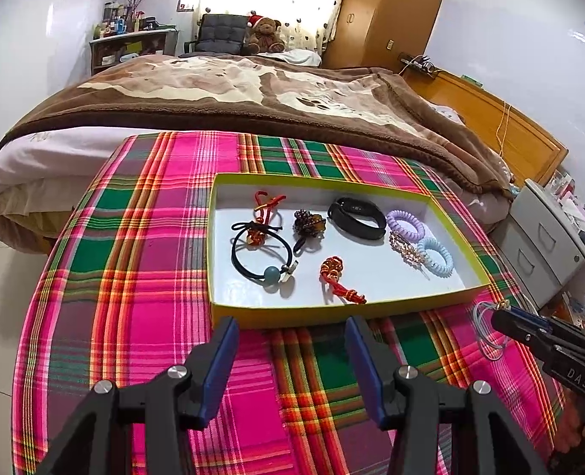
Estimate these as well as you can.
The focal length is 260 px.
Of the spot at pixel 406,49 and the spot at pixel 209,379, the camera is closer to the spot at pixel 209,379.
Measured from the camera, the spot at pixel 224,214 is 248 mm away.
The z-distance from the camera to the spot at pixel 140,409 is 58 mm.
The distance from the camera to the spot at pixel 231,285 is 193 mm.
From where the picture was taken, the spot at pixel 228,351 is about 96 mm away.
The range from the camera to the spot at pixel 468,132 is 860 mm.
